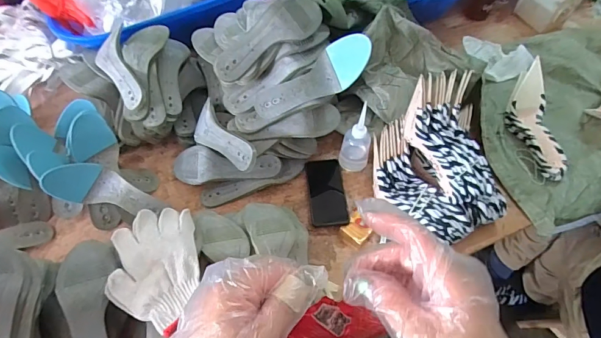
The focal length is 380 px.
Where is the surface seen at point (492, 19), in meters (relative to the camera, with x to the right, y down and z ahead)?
(0.605, -0.471, 1.186)

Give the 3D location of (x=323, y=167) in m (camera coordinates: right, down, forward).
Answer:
(0.061, -0.004, 1.014)

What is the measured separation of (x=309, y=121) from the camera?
764 millimetres

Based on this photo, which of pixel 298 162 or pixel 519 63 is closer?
pixel 298 162

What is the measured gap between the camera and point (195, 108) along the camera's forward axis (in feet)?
2.91

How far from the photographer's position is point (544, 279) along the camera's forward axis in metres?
1.23

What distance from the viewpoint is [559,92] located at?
1023 mm

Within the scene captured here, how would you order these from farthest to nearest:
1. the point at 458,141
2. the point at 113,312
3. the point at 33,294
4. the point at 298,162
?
1. the point at 298,162
2. the point at 458,141
3. the point at 113,312
4. the point at 33,294

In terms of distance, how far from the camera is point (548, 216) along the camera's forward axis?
780mm

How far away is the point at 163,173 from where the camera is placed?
2.768 ft

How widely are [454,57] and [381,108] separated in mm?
198

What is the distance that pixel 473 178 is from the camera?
71.4 cm

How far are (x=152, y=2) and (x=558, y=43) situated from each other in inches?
41.82

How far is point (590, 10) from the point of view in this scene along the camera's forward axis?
1.20 metres

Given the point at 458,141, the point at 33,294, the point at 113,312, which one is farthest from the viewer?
the point at 458,141

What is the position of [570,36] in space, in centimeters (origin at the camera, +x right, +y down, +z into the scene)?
(73.3, -36.0, 102.4)

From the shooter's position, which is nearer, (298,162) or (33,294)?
(33,294)

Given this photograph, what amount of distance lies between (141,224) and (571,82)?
3.609 ft

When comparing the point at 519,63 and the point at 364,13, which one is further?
the point at 519,63

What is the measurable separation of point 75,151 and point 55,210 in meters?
0.14

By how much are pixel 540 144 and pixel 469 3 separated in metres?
0.53

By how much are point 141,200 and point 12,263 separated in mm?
248

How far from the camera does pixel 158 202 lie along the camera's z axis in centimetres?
77.0
